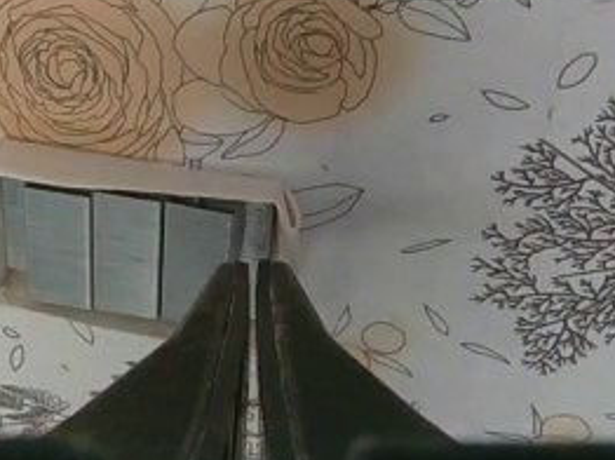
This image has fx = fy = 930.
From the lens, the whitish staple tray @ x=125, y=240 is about 16.4 centimetres away.
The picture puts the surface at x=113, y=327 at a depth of 17.6 centimetres.
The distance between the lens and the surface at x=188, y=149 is 16.5 centimetres.
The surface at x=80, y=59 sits 15.9 centimetres from the camera.
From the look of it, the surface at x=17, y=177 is 16.4 centimetres from the camera.
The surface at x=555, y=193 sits 16.0 centimetres from the camera.
